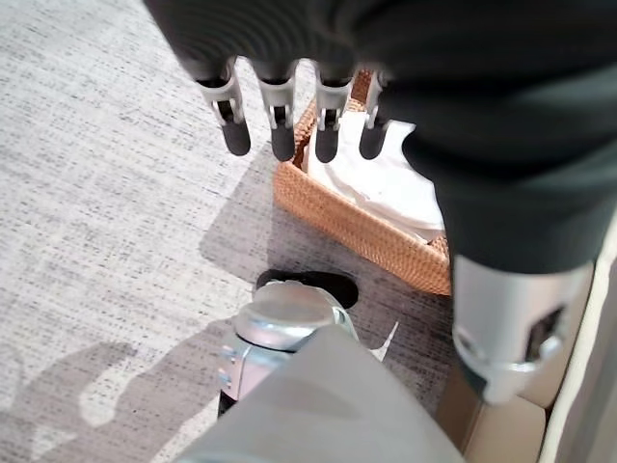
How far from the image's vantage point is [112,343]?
1.574 feet

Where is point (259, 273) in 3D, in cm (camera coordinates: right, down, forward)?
(-9.7, 4.3, 52.9)

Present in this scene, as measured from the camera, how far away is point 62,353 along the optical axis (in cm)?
46.7

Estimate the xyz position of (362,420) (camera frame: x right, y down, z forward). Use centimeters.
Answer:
(2.1, 7.5, 13.3)

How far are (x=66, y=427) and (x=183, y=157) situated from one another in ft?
1.518

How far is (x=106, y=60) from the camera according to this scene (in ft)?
1.744

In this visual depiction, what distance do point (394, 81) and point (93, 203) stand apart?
0.577 metres

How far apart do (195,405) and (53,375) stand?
21.7 cm

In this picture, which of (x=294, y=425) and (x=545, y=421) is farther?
(x=545, y=421)

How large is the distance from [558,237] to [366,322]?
50.7cm

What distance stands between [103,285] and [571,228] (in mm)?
580

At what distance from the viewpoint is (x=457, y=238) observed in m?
0.077

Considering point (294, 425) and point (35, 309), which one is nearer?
point (294, 425)

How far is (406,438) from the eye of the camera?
0.131m

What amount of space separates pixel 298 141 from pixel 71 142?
1.300ft

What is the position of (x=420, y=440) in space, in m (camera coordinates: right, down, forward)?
(0.047, 0.085, 0.135)

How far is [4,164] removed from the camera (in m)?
0.484

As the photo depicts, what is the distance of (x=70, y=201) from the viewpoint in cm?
49.3

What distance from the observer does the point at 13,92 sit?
50.0cm

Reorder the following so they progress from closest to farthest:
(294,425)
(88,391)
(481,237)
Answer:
(481,237) < (294,425) < (88,391)

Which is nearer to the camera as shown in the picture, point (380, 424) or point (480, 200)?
point (480, 200)

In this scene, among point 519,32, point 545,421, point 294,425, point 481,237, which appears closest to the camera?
point 519,32

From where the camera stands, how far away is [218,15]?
0.206 ft
